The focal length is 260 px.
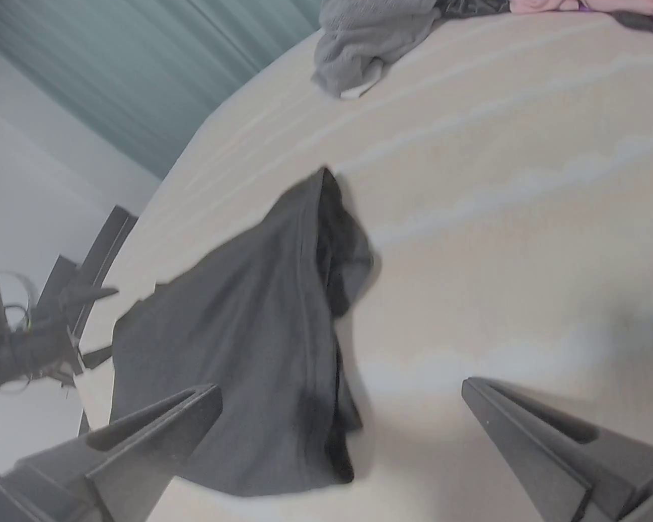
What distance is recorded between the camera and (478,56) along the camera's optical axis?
170 millimetres

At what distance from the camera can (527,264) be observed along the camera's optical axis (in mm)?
88

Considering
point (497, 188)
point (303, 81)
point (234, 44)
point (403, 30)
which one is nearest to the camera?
point (497, 188)

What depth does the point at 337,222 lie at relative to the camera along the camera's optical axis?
5.85 inches

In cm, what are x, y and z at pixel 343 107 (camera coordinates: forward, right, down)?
(25.7, 1.7, -16.5)

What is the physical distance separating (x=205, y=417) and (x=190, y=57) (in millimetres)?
1908

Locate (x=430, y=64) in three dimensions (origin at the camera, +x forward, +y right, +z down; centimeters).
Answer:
(20.6, 10.0, -19.2)

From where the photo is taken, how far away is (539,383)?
0.223 feet

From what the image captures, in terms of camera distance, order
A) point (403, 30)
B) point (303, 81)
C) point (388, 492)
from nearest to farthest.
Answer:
point (388, 492) < point (403, 30) < point (303, 81)

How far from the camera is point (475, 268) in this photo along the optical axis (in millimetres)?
102

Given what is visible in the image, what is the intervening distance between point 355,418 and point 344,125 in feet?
0.78

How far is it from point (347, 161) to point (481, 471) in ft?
0.67

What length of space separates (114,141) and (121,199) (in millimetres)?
541

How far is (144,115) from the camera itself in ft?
5.30

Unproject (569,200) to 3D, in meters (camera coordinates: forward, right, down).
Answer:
(0.086, 0.106, -0.027)

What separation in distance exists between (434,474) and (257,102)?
2.389 feet

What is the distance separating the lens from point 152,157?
202.2 centimetres

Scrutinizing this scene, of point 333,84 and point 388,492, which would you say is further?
point 333,84

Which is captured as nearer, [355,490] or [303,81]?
[355,490]

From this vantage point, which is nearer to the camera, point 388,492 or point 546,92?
point 388,492

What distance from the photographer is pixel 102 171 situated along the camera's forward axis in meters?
1.84

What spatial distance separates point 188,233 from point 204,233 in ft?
0.22

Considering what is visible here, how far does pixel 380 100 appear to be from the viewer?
219 millimetres
